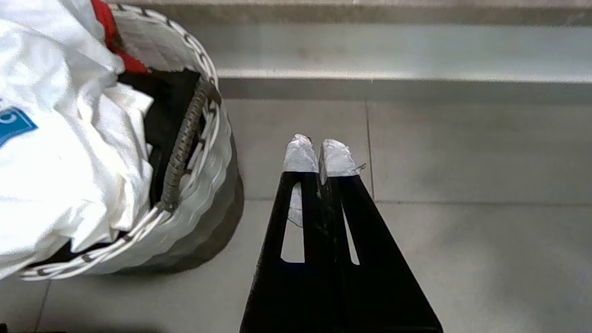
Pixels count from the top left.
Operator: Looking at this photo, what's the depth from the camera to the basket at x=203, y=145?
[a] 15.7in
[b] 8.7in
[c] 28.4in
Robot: [a]
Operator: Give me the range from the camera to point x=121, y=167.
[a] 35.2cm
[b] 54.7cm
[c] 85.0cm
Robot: [a]
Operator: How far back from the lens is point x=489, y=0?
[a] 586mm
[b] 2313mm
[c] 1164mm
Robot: [a]
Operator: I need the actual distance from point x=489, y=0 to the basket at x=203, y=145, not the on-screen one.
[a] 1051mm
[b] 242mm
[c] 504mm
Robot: [c]
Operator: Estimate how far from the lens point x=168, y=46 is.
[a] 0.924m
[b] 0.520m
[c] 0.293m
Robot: [b]
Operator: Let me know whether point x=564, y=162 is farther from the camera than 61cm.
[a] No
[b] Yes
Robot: [b]
